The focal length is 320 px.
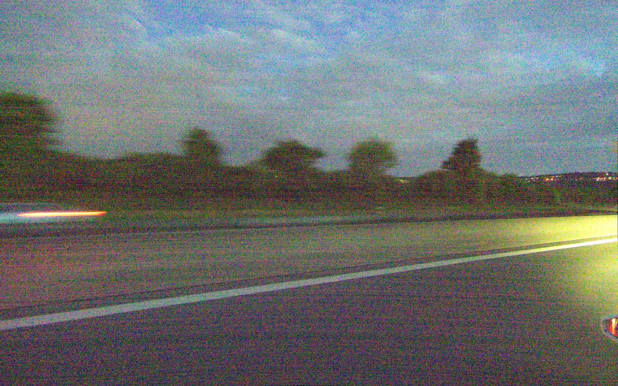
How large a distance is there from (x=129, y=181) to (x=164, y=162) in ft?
10.4

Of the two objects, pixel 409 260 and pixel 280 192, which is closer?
pixel 409 260

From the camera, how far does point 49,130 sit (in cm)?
2318

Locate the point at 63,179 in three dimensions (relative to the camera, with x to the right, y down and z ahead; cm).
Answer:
(-1841, -112, 2356)

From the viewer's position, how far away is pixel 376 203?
123 ft

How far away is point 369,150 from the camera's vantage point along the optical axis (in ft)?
122

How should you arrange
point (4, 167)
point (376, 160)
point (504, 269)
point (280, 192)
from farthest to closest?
point (376, 160) → point (280, 192) → point (4, 167) → point (504, 269)

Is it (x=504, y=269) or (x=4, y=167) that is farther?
(x=4, y=167)

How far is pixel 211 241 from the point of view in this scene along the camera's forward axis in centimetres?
518

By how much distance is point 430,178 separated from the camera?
4328 centimetres

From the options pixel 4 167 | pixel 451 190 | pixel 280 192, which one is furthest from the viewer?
pixel 451 190

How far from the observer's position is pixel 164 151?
28430mm

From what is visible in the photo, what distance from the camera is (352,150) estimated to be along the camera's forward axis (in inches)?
1523

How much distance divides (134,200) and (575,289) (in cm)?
2736

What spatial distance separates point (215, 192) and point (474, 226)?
26.1 meters

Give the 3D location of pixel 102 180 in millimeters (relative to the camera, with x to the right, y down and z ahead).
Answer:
(-16436, -1145, 24952)

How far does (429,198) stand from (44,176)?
40912mm

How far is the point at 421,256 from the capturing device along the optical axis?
7361 millimetres

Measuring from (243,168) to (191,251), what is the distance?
87.1 ft

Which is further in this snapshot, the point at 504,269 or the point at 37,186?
the point at 37,186

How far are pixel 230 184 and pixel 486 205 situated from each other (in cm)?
3797

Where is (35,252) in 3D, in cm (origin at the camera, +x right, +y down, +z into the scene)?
(-355, 70, 408)

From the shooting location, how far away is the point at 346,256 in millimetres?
6466
